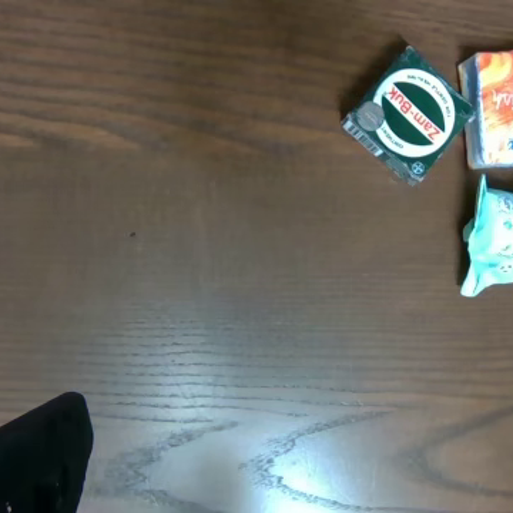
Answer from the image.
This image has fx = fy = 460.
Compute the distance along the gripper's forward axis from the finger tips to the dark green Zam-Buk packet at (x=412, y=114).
about 0.237 m

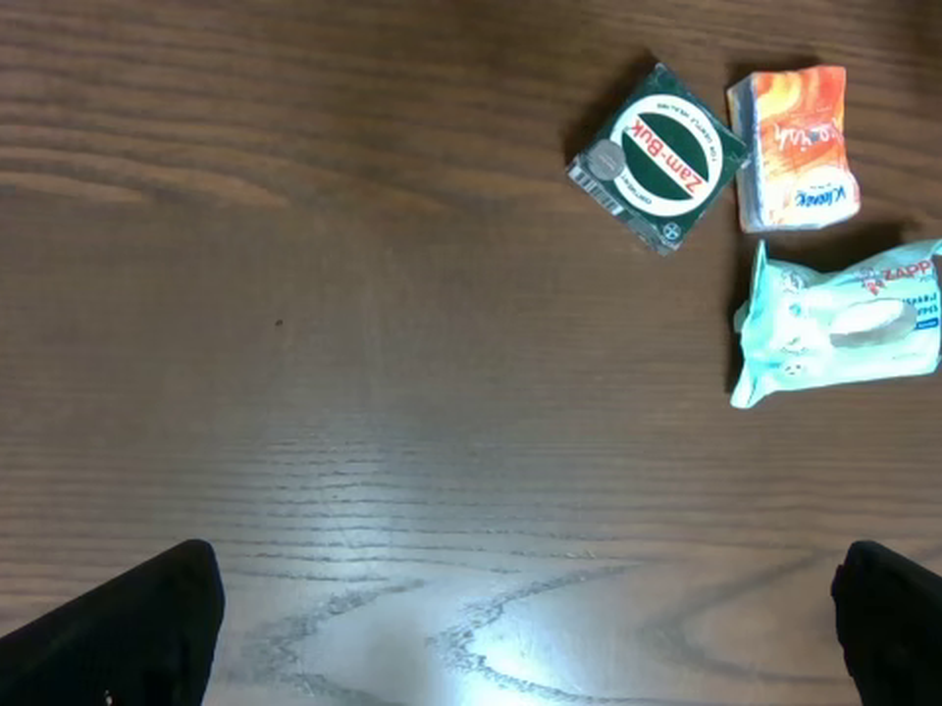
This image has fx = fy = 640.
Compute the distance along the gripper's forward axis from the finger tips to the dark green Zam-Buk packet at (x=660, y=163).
about 0.235 m

